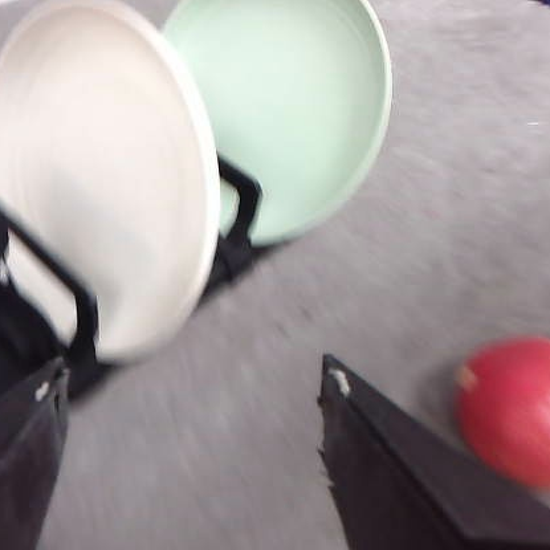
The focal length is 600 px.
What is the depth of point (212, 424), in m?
0.368
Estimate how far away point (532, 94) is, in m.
0.638
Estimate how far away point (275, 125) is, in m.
0.459
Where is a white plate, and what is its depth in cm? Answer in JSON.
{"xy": [100, 153], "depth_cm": 38.0}
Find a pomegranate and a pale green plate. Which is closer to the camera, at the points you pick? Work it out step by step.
Pomegranate: pixel (529, 396), depth: about 31.8 cm
Pale green plate: pixel (281, 43), depth: about 45.4 cm
Compare the depths: 31.8 < 45.4
Closer: pomegranate
